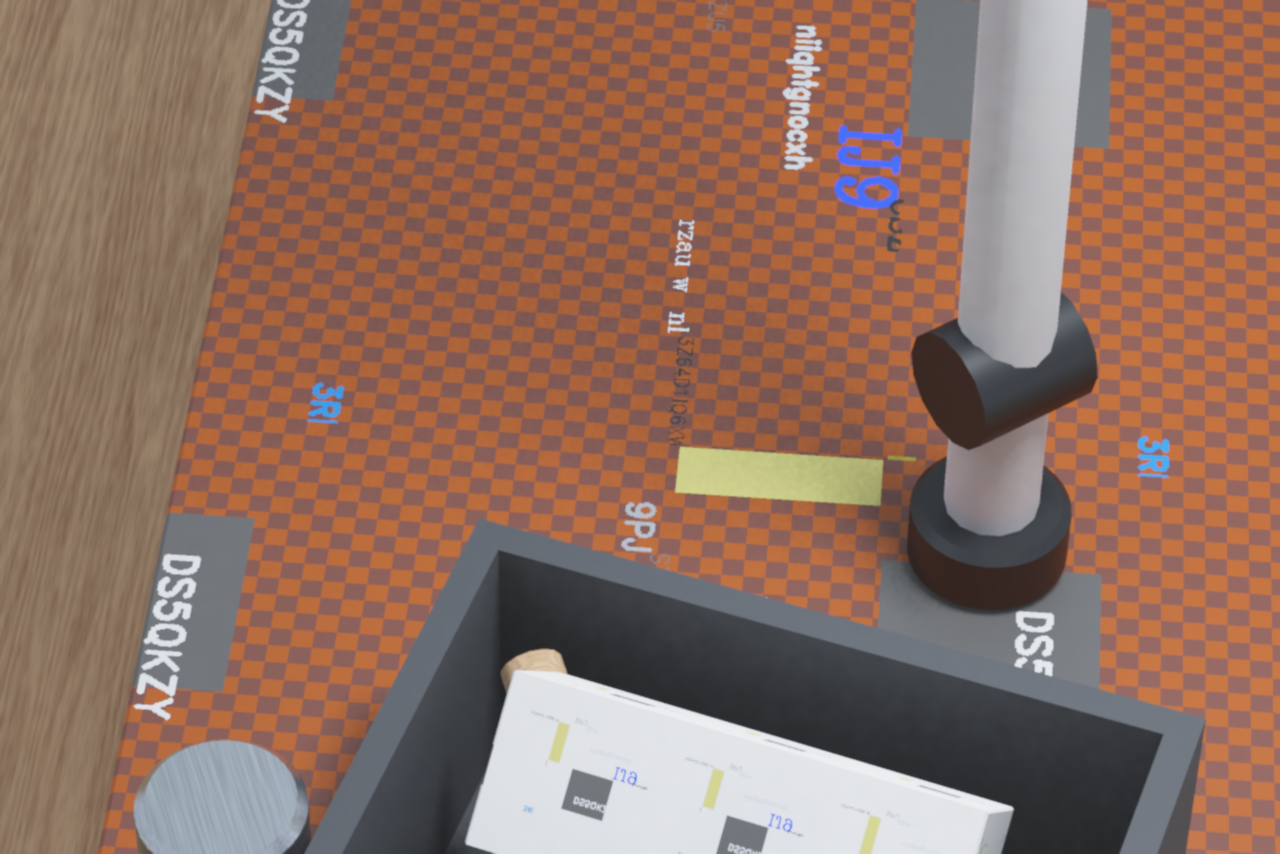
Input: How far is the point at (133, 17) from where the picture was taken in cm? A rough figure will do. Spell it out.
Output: three hundred forty-three centimetres
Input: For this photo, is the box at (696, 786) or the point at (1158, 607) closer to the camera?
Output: the box at (696, 786)
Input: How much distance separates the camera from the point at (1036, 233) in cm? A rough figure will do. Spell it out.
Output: one hundred eighty-six centimetres
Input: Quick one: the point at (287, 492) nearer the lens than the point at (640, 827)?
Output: no
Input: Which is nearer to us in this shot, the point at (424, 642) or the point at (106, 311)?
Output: the point at (424, 642)
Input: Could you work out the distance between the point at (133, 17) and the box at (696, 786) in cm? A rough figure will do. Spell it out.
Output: one hundred seventy-nine centimetres
